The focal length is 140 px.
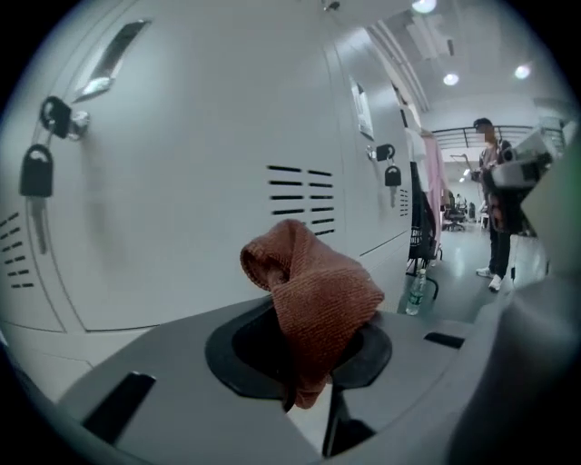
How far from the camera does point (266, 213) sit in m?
0.096

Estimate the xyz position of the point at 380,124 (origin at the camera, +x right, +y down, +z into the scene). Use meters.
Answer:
(0.157, -0.188, 0.181)

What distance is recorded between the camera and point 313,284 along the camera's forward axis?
67 mm

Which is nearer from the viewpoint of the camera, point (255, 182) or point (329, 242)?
point (255, 182)

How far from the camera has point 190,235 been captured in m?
0.071

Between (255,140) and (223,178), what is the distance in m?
0.036

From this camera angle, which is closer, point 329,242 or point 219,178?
point 219,178

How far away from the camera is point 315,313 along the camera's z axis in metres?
0.065

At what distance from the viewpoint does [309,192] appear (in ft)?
0.373

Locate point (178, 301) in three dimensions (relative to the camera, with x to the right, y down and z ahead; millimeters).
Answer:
(-74, 46, 69)

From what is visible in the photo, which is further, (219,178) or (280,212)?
(280,212)

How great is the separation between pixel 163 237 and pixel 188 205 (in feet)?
0.079

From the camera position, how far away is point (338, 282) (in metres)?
0.067

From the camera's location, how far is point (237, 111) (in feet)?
0.240

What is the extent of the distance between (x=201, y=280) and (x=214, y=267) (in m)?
0.013

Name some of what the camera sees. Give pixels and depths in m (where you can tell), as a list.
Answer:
- person (495, 213)
- bunched rust-brown cloth (312, 295): 0.066 m
- water bottle (415, 293)

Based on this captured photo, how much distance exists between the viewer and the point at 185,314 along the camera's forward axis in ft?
0.234
